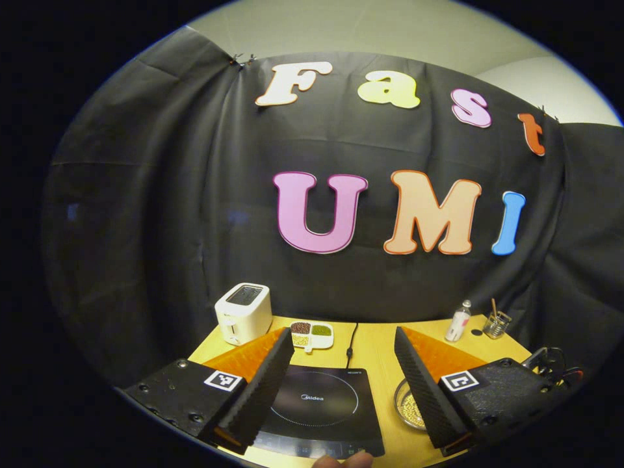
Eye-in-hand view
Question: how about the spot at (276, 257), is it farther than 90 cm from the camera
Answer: no

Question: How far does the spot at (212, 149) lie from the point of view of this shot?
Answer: about 67.4 cm

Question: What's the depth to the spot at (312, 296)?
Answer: about 69.1 cm

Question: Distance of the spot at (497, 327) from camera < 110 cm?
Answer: yes

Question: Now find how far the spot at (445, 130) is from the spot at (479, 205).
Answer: about 32.2 cm

